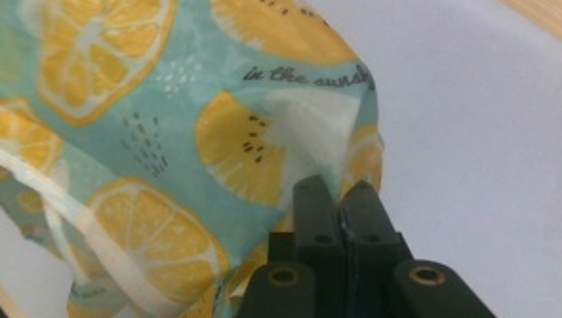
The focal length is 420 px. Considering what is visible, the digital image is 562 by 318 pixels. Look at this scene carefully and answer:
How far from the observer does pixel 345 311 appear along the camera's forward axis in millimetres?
79

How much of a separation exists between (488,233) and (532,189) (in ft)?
0.17

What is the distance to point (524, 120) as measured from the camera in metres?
0.35

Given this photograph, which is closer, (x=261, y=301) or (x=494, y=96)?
(x=261, y=301)

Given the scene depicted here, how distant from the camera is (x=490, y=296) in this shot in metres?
0.32

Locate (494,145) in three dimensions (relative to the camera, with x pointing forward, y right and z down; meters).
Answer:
(0.347, 0.181, -0.011)

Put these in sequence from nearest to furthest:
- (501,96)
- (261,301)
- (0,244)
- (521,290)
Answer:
1. (261,301)
2. (521,290)
3. (501,96)
4. (0,244)

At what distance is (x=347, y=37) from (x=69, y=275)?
0.34 metres

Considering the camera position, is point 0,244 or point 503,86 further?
point 0,244

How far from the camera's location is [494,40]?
37.0 centimetres

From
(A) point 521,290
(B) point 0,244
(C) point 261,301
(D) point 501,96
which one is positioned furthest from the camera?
(B) point 0,244

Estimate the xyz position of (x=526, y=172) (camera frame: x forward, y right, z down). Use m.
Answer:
(0.337, 0.204, 0.011)

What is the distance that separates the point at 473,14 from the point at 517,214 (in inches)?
7.28

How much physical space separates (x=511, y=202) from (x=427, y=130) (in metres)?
0.09

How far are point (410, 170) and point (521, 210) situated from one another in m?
0.09

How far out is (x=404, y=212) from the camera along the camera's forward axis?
0.34m

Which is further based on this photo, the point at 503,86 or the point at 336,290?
the point at 503,86

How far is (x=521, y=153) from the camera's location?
34.1 cm

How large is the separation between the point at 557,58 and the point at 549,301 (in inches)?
8.15

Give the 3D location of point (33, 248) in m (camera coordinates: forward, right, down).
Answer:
(0.388, -0.231, 0.084)

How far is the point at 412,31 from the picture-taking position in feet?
1.26

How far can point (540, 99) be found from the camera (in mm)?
350

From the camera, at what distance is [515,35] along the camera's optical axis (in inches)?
14.50
